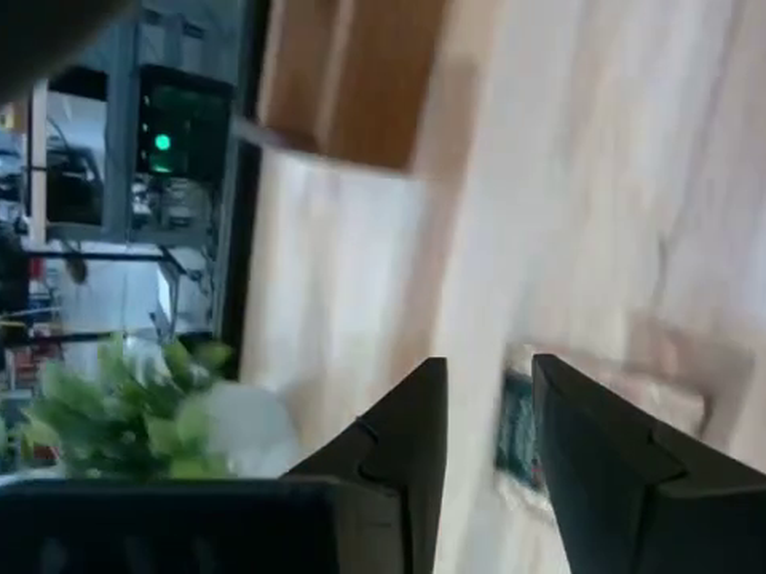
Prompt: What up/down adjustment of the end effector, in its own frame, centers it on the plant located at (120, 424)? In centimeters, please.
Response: It's 10.9 centimeters down.

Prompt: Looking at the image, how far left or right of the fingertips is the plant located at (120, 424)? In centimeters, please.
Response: About 18.8 centimeters to the left.

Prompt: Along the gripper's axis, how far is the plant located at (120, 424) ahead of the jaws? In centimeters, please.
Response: 14.1 centimeters forward.

